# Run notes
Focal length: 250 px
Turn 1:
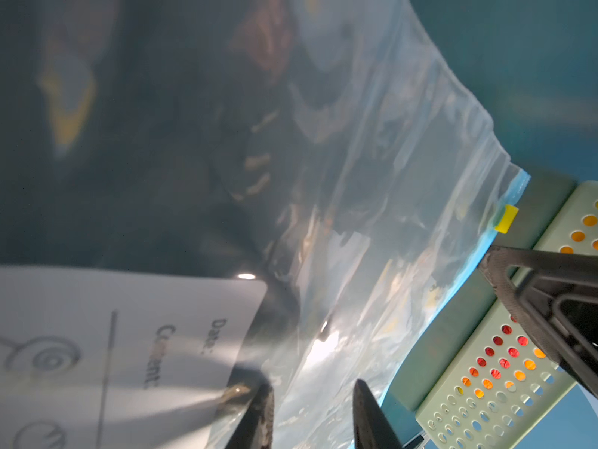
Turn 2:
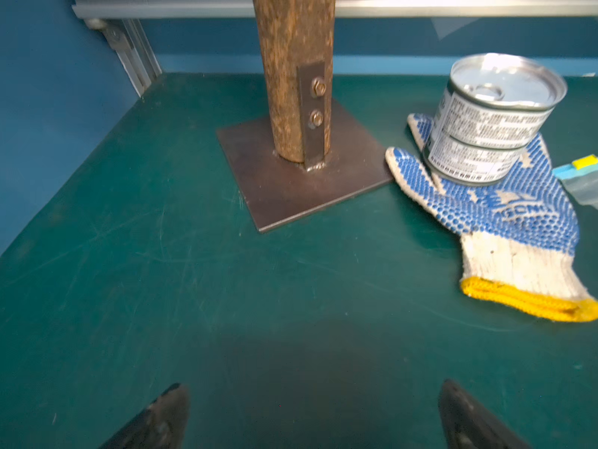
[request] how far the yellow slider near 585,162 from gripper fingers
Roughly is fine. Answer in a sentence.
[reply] From the end effector fingertips to the yellow slider near 585,162 it is 274 mm.
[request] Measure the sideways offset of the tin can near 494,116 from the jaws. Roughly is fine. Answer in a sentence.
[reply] Measured left/right from the fingertips, the tin can near 494,116 sits 116 mm right.
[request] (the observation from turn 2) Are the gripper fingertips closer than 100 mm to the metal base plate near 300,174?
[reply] no
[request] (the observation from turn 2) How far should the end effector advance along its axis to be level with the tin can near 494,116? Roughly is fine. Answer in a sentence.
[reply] The remaining forward travel before the fingers are even with the tin can near 494,116 is 114 mm.
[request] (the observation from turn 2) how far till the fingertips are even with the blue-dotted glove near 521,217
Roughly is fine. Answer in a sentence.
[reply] The along-axis distance from the fingertips to the blue-dotted glove near 521,217 works out to 106 mm.
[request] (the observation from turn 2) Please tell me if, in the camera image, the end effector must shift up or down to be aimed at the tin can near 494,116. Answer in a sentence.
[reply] For the jaws to point directly at the tin can near 494,116, the camera frame direction is up.
